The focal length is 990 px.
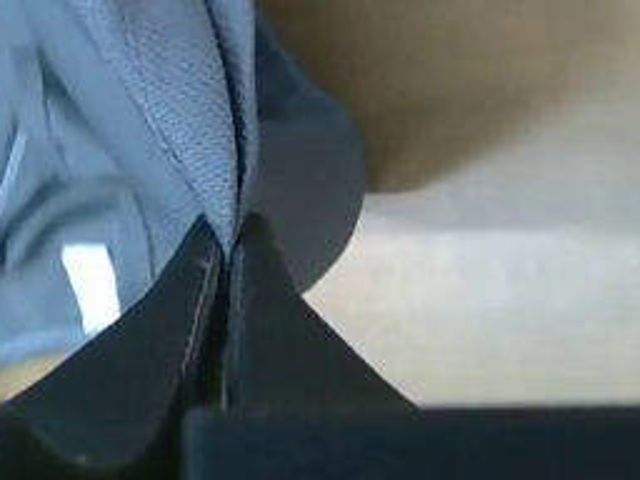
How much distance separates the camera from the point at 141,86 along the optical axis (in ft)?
0.531

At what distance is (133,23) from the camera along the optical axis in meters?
0.170

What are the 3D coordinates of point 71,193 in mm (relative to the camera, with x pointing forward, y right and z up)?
(358, -91, 17)

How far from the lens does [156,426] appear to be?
0.245 ft

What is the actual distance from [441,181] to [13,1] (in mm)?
181

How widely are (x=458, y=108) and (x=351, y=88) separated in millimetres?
35

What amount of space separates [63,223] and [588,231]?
0.643 feet

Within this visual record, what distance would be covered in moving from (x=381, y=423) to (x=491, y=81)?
243 mm

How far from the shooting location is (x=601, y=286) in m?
0.268

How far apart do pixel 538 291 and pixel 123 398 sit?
0.210 meters

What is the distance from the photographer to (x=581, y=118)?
0.845 feet

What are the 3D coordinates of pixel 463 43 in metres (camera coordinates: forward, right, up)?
(0.270, 0.040, 0.055)

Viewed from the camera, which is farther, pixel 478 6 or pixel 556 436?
pixel 478 6

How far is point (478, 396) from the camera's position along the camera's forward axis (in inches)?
11.72

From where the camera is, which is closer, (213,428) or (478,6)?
(213,428)

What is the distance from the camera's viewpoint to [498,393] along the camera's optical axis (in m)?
0.294

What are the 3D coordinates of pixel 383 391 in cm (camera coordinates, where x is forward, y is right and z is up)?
(8.4, 0.5, -1.2)

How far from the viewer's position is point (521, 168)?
271 millimetres

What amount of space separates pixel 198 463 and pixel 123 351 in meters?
0.062

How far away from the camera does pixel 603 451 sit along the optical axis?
34mm
